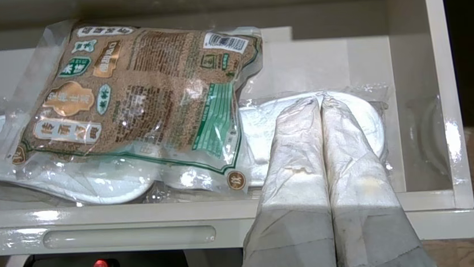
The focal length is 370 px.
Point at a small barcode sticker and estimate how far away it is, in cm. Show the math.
Position in the image: (233, 44)
Endpoints: (204, 40), (247, 45)
Size in the image = sqrt((247 - 204)^2 + (45 - 40)^2) = 43 px
Physical size ≈ 5.6 cm
Depth = focal length * physical size / size in the image = 370 * 5.6 / 43 = 48.2 cm
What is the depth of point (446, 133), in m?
0.319
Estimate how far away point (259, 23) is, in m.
0.521
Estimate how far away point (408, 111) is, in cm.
42.8
